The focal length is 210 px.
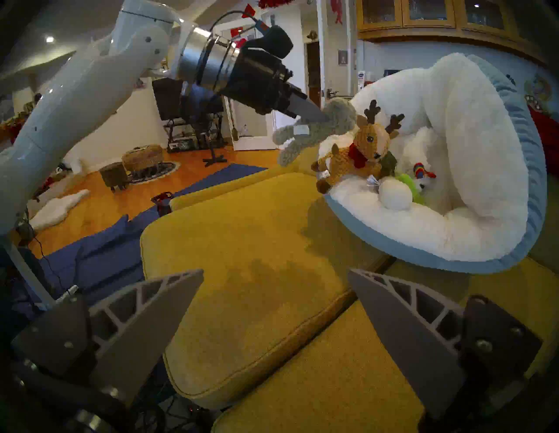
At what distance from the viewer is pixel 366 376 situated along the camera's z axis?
0.250m

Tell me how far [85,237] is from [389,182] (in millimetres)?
2539

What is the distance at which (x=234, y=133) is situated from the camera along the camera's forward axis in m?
3.766

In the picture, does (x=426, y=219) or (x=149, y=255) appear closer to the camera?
(x=426, y=219)

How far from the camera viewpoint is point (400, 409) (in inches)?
7.94

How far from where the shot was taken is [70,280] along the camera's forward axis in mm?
1305

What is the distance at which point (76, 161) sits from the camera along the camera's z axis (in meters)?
3.479

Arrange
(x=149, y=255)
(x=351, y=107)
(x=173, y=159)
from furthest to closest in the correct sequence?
(x=173, y=159) → (x=149, y=255) → (x=351, y=107)

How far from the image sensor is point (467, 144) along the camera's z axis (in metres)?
0.287

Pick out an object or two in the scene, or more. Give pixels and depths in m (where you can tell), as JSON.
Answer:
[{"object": "grey fuzzy toy", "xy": [314, 129], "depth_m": 0.333}, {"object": "dog bed", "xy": [484, 169]}]

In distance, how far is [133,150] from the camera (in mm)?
3103

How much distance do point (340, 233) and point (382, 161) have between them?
18.5 centimetres

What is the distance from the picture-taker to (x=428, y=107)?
1.488 feet

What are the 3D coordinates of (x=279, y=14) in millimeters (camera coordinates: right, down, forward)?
(60, -2930, 2652)

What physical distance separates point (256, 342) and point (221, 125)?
4.469 metres

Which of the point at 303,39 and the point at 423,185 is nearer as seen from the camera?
the point at 423,185

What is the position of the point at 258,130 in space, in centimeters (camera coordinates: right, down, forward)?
(-30.7, -148.6, 369.4)

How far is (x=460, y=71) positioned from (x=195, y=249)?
0.669 metres
